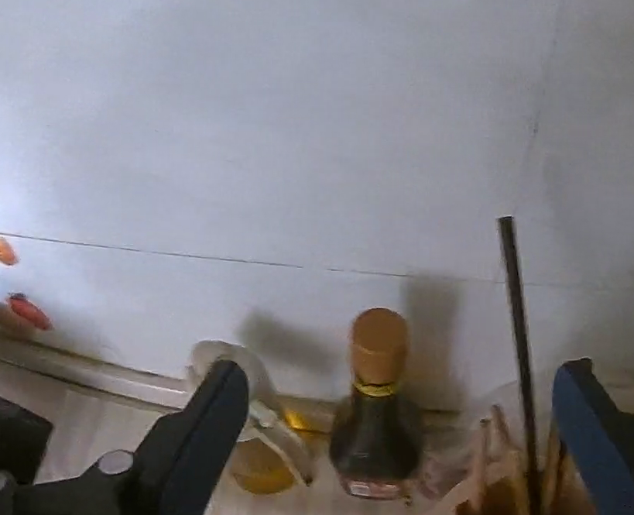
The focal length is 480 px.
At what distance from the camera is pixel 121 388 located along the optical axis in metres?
0.453

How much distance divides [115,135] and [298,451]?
0.225 m

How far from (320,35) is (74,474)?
45.5 centimetres

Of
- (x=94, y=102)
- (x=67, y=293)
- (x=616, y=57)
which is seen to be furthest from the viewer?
(x=67, y=293)

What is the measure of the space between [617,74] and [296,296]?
22.2 centimetres

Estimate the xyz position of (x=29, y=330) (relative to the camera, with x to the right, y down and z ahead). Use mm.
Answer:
(-317, 81, 445)

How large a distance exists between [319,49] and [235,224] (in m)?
0.115

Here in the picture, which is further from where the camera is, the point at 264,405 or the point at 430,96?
the point at 264,405

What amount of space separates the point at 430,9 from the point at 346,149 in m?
0.077

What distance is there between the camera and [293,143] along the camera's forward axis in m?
0.223

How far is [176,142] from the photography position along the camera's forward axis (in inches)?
9.33

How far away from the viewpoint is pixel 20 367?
0.494 metres

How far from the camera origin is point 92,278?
0.342 meters

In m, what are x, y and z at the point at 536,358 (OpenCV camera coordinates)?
(0.149, 0.071, 0.297)

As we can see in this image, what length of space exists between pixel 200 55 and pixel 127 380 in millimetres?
349

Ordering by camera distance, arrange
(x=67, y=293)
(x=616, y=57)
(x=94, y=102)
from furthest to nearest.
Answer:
(x=67, y=293) > (x=94, y=102) > (x=616, y=57)

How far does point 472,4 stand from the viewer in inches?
6.24

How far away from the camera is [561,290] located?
9.84 inches

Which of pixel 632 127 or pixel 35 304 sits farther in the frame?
pixel 35 304

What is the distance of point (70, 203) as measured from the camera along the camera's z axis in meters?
0.288

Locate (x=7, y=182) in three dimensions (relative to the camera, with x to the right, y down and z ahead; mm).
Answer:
(-229, -50, 289)

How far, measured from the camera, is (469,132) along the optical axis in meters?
0.198
